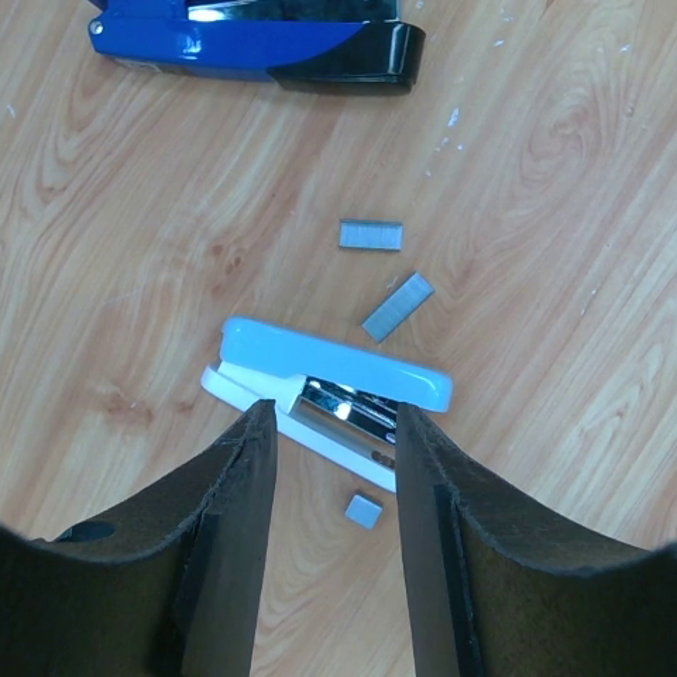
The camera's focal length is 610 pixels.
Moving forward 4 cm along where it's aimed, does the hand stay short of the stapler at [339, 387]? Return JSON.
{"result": true}
